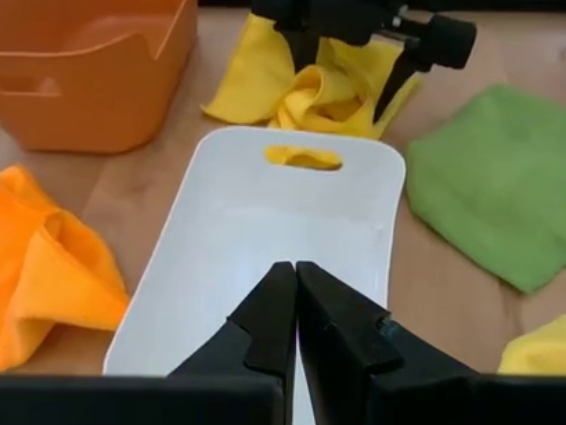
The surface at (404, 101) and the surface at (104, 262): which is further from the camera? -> the surface at (404, 101)
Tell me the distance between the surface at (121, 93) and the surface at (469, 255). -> 29.5 cm
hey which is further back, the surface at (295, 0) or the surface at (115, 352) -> the surface at (295, 0)
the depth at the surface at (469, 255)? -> 33.3 cm
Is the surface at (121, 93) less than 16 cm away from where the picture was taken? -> no
